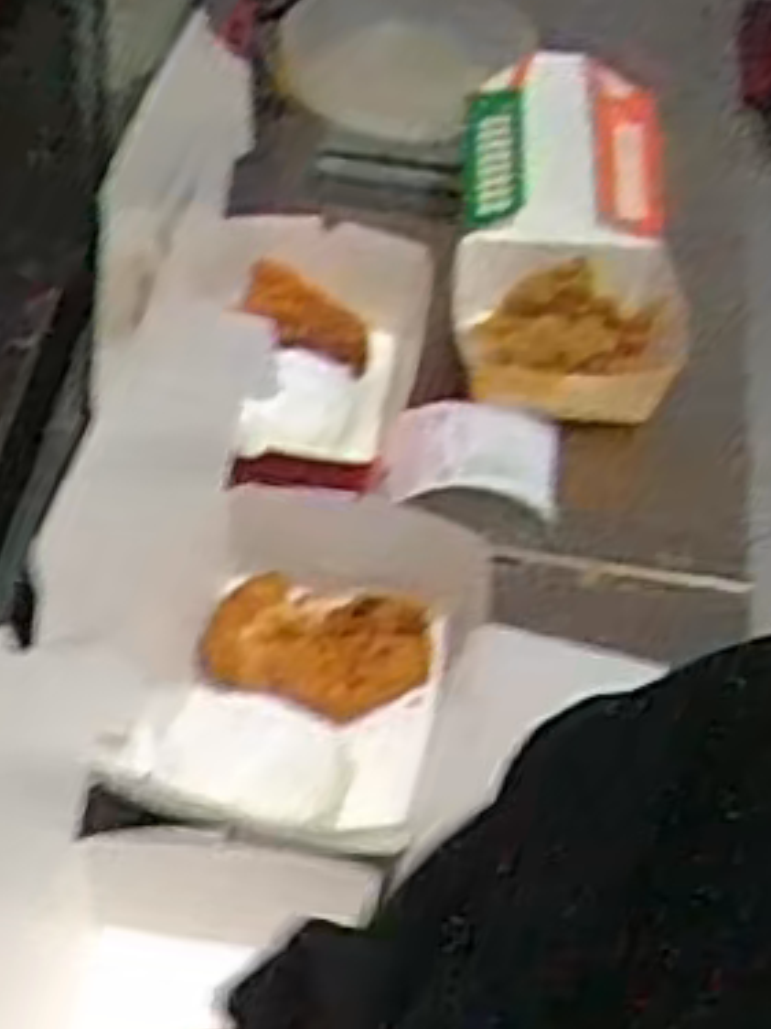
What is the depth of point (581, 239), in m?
0.897
